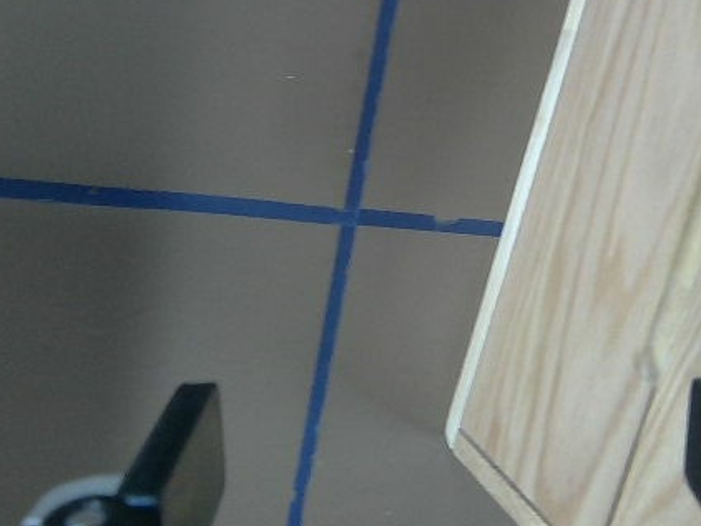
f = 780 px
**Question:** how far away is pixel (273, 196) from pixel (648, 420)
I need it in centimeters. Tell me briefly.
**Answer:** The distance from pixel (648, 420) to pixel (273, 196) is 22.5 centimeters.

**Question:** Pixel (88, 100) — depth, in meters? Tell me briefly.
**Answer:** The distance from the camera to pixel (88, 100) is 0.392 meters.

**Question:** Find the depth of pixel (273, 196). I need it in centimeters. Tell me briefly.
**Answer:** Along the camera's viewing axis, pixel (273, 196) is 43.5 centimeters out.

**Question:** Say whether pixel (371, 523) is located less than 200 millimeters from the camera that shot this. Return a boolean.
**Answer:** false

